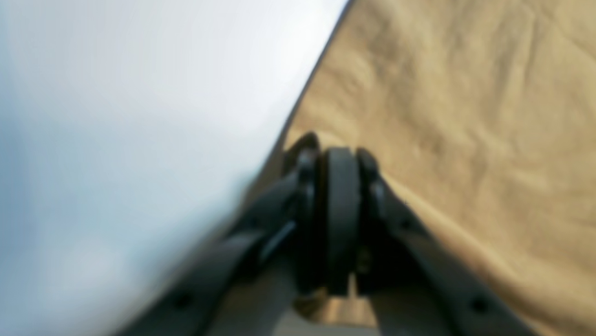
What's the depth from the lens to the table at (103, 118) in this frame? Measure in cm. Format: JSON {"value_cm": 13.4}
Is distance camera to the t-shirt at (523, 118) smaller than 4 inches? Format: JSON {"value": false}
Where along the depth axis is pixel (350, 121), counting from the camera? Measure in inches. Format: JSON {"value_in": 6.0}
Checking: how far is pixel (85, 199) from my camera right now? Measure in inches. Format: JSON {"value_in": 5.1}
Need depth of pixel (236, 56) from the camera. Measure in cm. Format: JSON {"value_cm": 14.5}
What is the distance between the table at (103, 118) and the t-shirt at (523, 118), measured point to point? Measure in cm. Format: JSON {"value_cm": 18.9}
